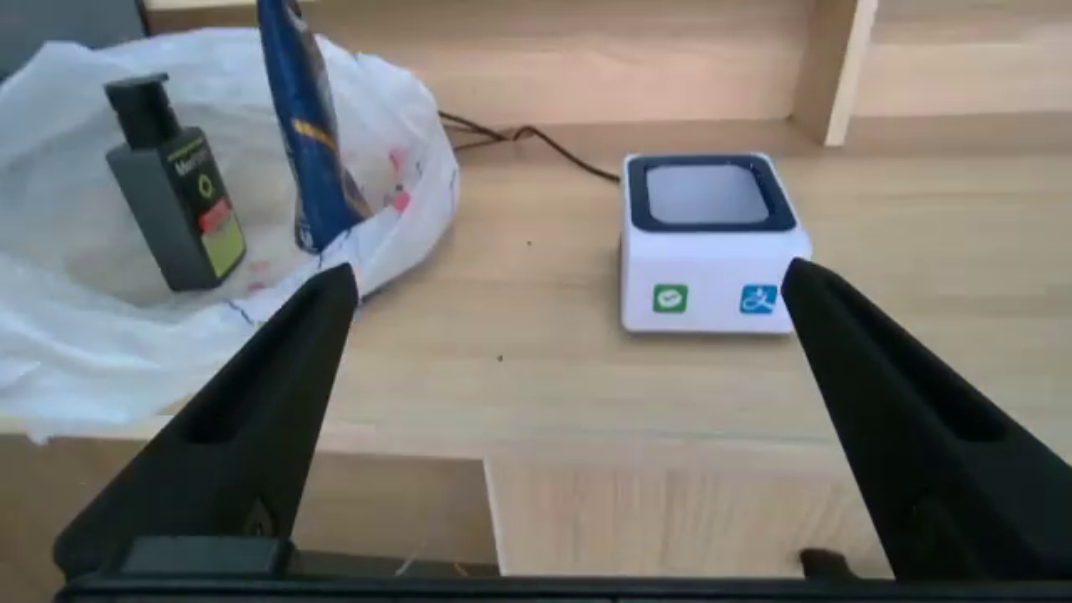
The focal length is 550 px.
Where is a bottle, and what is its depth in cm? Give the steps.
Position in the image: (176, 193)
Opposite edges: (128, 202), (214, 159)
Span in the image = sqrt((214 - 128)^2 + (202 - 159)^2) = 96 px
Actual span: about 6.1 cm
Depth = focal length * actual span / span in the image = 550 * 6.1 / 96 = 34.9 cm
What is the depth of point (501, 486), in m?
0.285
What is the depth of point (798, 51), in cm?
60.4
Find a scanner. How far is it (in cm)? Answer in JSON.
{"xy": [712, 243], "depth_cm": 29.1}
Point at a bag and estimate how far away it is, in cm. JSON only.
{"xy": [67, 335], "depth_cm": 30.4}
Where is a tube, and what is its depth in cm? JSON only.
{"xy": [310, 134], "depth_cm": 31.2}
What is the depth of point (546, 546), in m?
0.318
